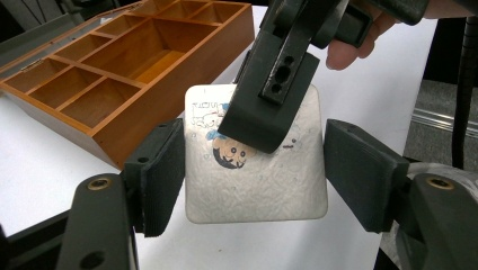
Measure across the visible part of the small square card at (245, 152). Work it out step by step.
Actual span ≈ 5.2 cm
Edge pixels: (186, 154), (321, 151)
Span in pixels = sqrt((321 - 186)^2 + (154 - 151)^2) = 135 px
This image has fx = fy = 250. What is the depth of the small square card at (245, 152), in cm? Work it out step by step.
Distance from the camera = focal length * actual span / span in pixels = 250 * 5.2 / 135 = 9.6 cm
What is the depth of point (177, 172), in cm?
8.5
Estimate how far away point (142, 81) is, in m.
0.325
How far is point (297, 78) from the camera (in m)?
0.091
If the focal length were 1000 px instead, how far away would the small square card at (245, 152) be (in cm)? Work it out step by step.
Distance from the camera = focal length * actual span / span in pixels = 1000 * 5.2 / 135 = 38.5 cm
